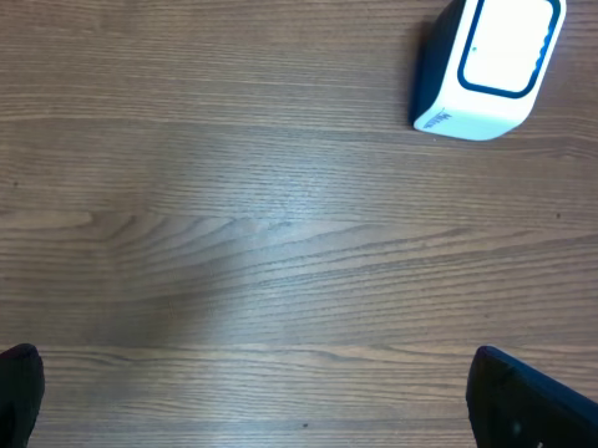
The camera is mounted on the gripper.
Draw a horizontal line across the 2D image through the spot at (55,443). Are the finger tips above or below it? In the 2D image, the finger tips are above the spot at (55,443).
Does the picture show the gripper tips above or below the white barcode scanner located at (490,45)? In the picture, the gripper tips are below the white barcode scanner located at (490,45).
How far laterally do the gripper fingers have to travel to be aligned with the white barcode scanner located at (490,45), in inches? Approximately 8.0in to the right.
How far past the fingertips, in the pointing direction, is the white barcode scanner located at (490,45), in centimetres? The white barcode scanner located at (490,45) is 30.3cm ahead.
